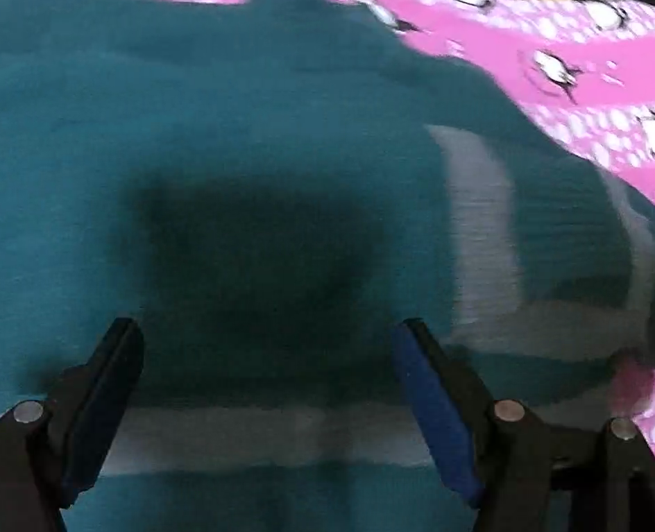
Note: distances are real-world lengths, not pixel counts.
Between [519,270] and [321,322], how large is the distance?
8.9cm

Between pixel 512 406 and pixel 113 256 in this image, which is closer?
pixel 512 406

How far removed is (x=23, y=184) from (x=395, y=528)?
210mm

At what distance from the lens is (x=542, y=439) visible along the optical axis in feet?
0.24

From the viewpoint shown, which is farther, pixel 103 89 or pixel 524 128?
pixel 524 128

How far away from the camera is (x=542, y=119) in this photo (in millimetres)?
309

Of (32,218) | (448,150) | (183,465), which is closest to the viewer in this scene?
(32,218)

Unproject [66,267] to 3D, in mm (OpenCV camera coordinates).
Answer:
(-89, 3, 128)

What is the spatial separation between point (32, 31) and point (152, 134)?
0.07m

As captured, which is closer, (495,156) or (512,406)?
(512,406)

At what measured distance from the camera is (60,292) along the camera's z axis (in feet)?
0.42

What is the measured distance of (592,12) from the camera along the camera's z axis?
32.6 centimetres

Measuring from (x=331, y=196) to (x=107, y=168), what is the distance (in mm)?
80

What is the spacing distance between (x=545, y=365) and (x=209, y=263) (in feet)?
0.52

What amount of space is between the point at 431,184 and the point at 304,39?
3.37 inches

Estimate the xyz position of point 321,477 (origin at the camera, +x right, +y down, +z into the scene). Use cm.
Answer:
(0.0, 8.7, 16.0)

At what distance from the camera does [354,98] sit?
170mm

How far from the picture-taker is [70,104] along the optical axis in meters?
0.13

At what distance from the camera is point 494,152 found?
17.7 centimetres

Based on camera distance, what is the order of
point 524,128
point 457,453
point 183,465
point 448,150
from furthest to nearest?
1. point 524,128
2. point 448,150
3. point 183,465
4. point 457,453

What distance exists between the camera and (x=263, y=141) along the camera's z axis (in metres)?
0.15

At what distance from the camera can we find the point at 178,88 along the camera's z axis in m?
0.15

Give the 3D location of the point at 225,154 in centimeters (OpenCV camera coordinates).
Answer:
(-3.6, -4.0, 14.5)
